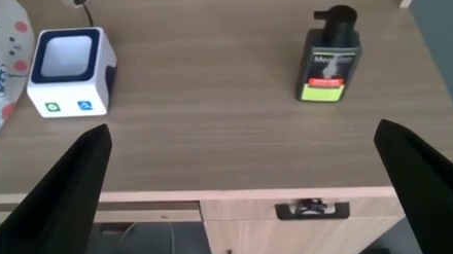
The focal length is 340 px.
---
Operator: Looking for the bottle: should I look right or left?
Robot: right
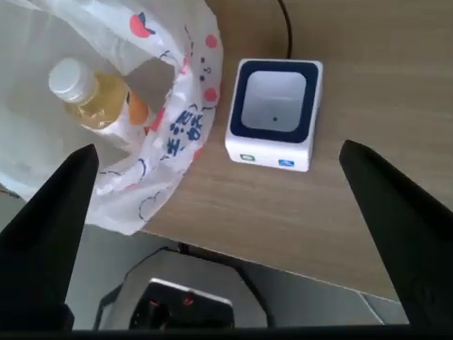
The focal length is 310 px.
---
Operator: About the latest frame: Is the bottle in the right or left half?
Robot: left
